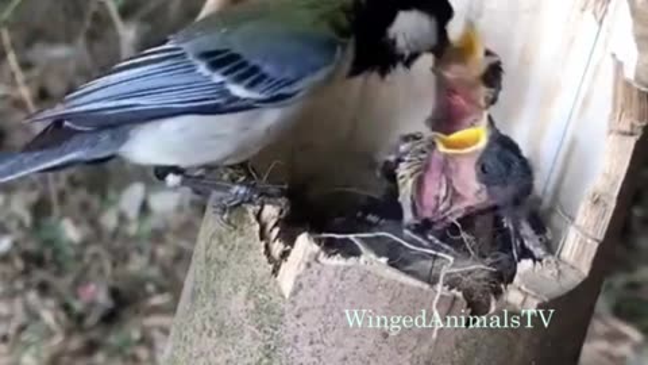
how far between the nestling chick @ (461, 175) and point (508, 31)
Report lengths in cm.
4.2 cm.
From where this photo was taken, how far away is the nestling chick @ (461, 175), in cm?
42.6 cm.
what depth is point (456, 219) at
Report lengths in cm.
42.5 cm.
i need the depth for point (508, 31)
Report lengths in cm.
45.0 cm.
